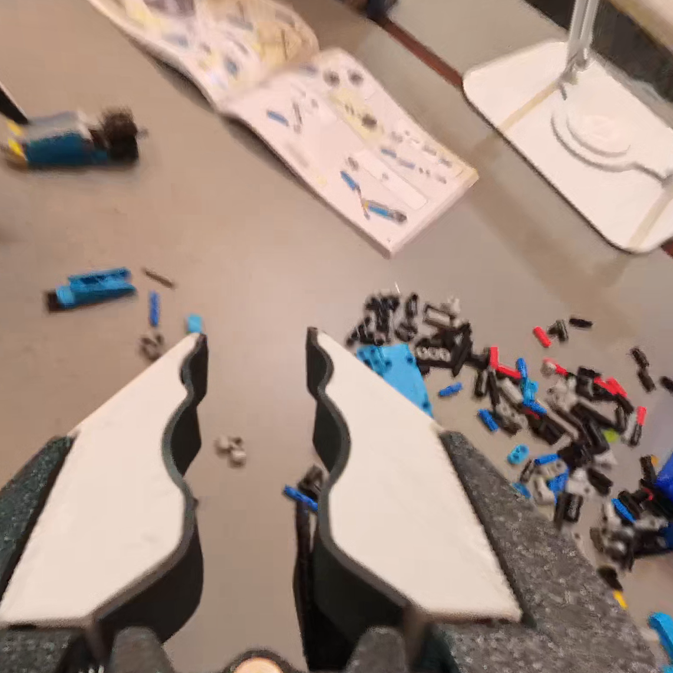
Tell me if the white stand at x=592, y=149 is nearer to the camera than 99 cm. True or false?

True.

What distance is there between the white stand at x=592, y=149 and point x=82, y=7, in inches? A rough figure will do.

About 18 in, straight-line.

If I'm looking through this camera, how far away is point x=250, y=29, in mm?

It's about 425 mm away.

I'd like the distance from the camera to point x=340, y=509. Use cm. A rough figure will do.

The camera is 8 cm from point x=340, y=509.

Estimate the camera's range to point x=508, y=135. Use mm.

470 mm from the camera.

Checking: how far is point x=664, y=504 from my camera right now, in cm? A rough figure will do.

Its depth is about 33 cm.

